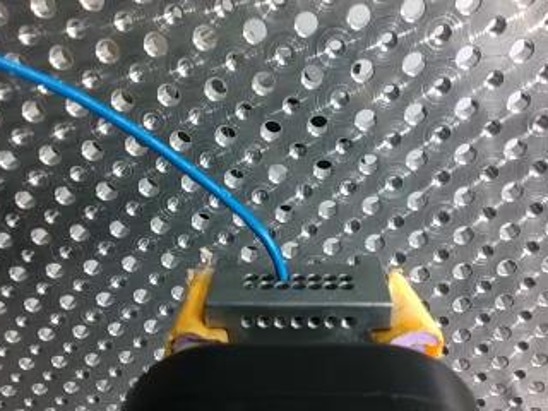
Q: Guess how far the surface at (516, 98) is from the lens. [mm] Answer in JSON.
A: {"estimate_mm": 205}
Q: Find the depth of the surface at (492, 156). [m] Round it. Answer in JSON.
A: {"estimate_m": 0.22}
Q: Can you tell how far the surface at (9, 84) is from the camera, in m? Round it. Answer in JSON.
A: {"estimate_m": 0.22}
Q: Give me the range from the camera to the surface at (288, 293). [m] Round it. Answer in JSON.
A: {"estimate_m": 0.11}
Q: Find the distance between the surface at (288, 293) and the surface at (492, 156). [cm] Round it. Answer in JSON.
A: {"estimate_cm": 14}
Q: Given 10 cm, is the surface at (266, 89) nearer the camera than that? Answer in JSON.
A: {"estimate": false}
